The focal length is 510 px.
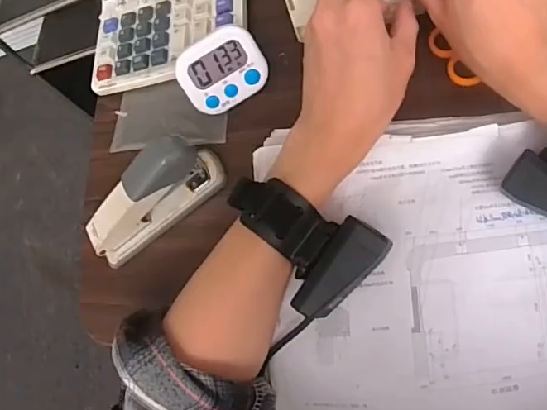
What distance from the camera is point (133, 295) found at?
401 millimetres

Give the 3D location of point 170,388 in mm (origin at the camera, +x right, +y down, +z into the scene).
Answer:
(-63, 110, 285)

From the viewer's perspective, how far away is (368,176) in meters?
0.346

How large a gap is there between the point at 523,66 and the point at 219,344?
9.70 inches

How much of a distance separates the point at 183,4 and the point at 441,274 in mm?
315

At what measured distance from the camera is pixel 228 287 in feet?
0.998

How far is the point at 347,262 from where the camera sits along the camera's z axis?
0.304m

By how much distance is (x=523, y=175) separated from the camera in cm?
27.9

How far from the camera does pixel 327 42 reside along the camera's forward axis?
299 mm

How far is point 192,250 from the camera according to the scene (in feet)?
1.307

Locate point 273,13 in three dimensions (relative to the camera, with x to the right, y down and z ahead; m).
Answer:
(-0.002, -0.163, 0.415)

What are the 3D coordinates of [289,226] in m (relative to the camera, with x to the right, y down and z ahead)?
(0.009, 0.013, 0.301)

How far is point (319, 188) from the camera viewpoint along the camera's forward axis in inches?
12.10

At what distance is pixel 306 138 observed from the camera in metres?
0.311
